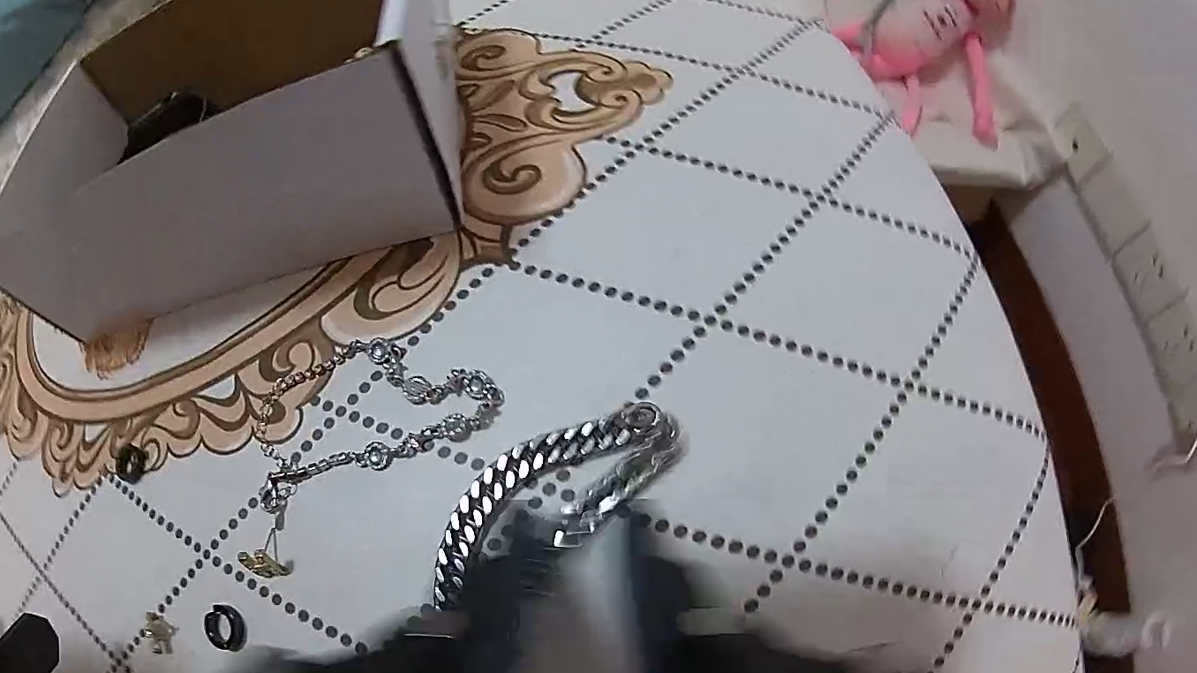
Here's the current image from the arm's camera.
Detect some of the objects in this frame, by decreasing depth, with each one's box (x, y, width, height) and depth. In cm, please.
1. black object: [121, 91, 99, 70], 16.6 cm
2. black object: [116, 444, 31, 40], 13.7 cm
3. silver chain necklace: [237, 338, 445, 271], 13.5 cm
4. silver chain bracelet: [433, 402, 249, 208], 13.5 cm
5. small gold charm: [237, 548, 56, 31], 12.8 cm
6. small gold charm: [143, 611, 35, 43], 12.0 cm
7. black ring: [203, 604, 43, 48], 11.9 cm

